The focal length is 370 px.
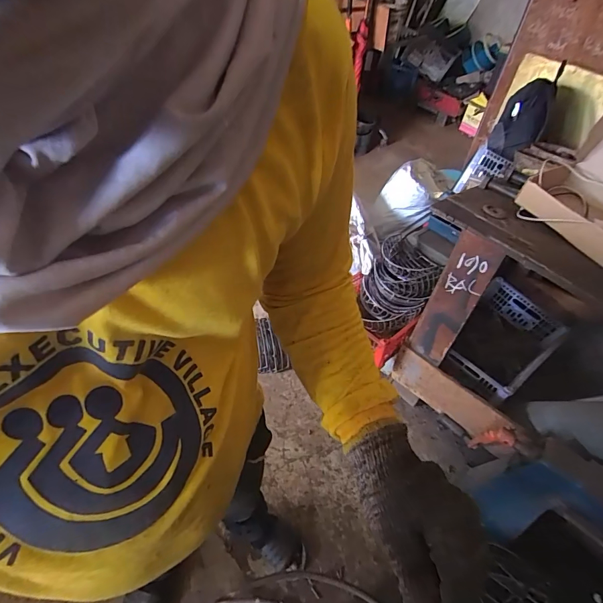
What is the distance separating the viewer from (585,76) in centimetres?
140.8

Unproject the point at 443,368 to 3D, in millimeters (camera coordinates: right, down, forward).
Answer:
(481, 226, 1267)

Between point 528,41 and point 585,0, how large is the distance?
20.2 cm

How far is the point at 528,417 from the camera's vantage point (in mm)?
1112

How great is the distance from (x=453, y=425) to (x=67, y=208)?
4.360 ft

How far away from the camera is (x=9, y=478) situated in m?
0.22

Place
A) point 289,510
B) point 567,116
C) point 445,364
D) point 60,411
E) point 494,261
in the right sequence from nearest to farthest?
point 60,411 → point 494,261 → point 289,510 → point 445,364 → point 567,116

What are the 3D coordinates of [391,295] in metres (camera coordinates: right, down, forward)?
(0.323, -0.023, 1.338)

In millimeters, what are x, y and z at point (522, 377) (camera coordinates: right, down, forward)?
(728, 250, 1227)

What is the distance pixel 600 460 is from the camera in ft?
2.91

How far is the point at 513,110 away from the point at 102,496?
160.6 centimetres

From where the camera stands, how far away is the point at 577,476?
32.88 inches

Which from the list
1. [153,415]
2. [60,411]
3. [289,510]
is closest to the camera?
[60,411]

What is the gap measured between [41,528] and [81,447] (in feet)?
0.19

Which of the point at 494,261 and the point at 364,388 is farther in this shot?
the point at 494,261

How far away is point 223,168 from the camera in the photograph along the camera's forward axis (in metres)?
0.18

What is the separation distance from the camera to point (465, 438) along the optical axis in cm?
121.7

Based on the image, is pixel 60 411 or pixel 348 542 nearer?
pixel 60 411

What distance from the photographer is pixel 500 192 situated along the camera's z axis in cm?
102.8

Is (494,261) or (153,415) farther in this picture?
(494,261)

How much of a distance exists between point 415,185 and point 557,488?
1.09 meters

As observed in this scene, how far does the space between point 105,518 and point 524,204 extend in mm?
1048

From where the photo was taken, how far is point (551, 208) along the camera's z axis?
2.926ft
